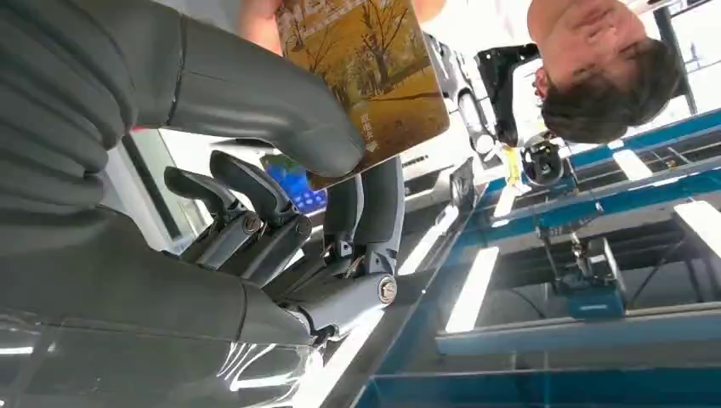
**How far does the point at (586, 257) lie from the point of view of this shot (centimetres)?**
approx. 191.8 cm

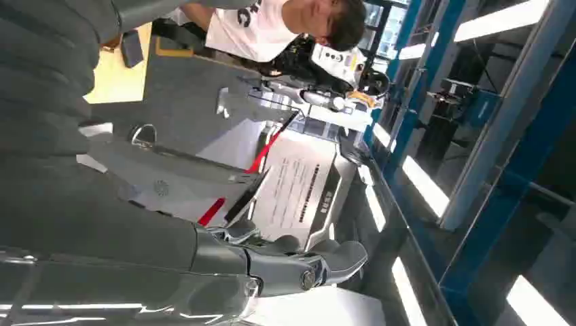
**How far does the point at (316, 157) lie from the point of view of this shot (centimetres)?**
approx. 826.7 cm

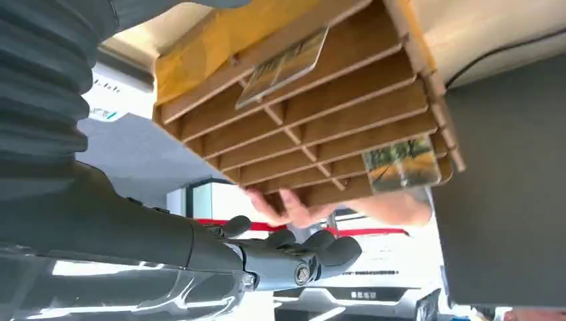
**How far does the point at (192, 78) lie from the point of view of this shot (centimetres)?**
approx. 22.8 cm

